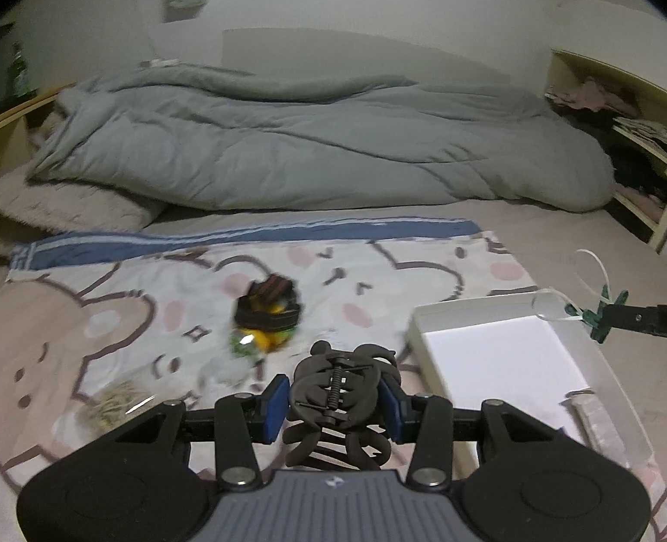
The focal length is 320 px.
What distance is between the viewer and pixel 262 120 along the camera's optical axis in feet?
2.271

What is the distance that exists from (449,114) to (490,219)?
1.320ft

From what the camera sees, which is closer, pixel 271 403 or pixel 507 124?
pixel 271 403

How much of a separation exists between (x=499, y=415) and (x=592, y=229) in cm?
110.0

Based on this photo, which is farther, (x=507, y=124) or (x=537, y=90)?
(x=537, y=90)

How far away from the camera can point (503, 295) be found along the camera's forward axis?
0.424 meters

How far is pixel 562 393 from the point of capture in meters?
0.344

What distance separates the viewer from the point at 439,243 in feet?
1.896

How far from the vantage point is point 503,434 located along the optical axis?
0.070 m

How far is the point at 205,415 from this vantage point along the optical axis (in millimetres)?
89

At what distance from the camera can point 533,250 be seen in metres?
0.656

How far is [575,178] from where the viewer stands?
845mm

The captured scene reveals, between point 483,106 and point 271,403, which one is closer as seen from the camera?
point 271,403

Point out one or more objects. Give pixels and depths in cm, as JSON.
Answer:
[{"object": "white box", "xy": [499, 363], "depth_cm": 38.6}]

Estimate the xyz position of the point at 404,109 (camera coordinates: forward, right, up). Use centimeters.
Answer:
(84.7, 20.3, 47.5)

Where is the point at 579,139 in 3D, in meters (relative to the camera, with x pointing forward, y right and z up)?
(0.897, 0.927, 0.536)

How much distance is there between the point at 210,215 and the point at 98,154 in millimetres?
278

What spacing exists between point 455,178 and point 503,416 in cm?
76.6
